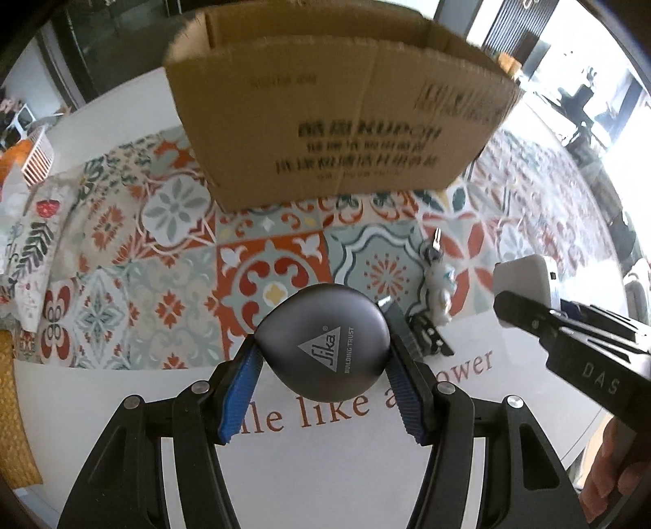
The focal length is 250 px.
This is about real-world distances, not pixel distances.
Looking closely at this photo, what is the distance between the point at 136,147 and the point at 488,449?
0.42 metres

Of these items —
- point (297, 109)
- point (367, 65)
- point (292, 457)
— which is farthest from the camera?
point (292, 457)

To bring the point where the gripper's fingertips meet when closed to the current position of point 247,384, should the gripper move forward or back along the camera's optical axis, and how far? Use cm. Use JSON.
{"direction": "back", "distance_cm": 4.0}

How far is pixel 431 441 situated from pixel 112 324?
25.5 cm

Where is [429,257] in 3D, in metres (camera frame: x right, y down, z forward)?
(0.095, -0.017, 0.207)

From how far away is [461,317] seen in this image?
20.2 cm

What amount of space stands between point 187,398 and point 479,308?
9.45 inches

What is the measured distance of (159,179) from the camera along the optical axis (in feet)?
0.72

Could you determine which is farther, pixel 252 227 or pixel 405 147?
pixel 252 227

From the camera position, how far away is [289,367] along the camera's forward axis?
10.0 cm

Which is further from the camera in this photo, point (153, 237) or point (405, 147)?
point (153, 237)

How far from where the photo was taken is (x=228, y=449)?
0.501 ft

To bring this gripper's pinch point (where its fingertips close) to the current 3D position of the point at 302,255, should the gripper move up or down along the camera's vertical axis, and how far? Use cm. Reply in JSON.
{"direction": "up", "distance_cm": 5.2}

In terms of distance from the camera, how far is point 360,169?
7.43 inches

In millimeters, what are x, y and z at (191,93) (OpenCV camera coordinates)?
(-67, -93, 88)

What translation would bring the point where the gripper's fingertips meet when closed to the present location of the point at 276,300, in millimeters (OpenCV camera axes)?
(-36, -17, 62)

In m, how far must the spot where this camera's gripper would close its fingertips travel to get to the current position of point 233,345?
0.09

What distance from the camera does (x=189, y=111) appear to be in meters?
0.10

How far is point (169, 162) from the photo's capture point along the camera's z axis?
227 millimetres

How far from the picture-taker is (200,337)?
0.18 m

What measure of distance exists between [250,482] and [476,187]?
38.9cm

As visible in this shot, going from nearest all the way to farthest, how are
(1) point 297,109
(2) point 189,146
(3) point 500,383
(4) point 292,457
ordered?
(1) point 297,109
(4) point 292,457
(3) point 500,383
(2) point 189,146

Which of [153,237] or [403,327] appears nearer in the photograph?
[403,327]

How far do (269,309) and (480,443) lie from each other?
23.8cm

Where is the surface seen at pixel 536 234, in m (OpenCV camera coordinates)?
(0.293, -0.058, 0.247)

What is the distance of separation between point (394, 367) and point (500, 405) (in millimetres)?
49

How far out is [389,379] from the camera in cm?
10.6
